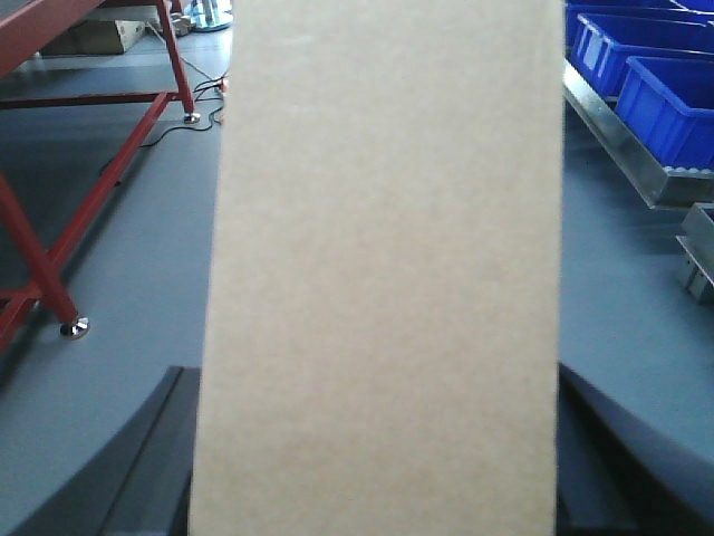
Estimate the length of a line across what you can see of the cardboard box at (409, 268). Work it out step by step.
Actual size ≈ 5.0 cm
Endpoints: (211, 264), (559, 271)
Size in pixels = √((559 - 211)² + (271 - 264)²) = 348 px
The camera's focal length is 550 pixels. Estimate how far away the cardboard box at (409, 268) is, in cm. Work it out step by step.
Distance from the camera = focal length × actual size / size in pixels = 550 × 5.0 / 348 = 7.9 cm
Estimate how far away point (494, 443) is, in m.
0.078
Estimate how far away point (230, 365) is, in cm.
7.7
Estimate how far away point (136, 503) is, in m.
0.074
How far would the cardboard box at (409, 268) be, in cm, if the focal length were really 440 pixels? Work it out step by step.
Distance from the camera = focal length × actual size / size in pixels = 440 × 5.0 / 348 = 6.3 cm
